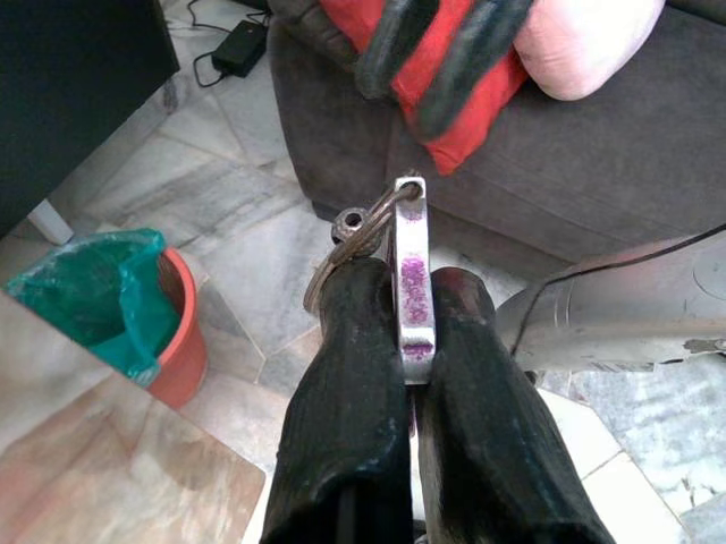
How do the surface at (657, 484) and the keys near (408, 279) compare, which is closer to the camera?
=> keys near (408, 279)
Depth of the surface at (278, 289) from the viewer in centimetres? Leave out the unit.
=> 100.1
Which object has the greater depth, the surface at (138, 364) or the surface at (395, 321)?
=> surface at (138, 364)
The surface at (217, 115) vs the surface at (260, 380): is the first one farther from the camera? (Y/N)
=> Y
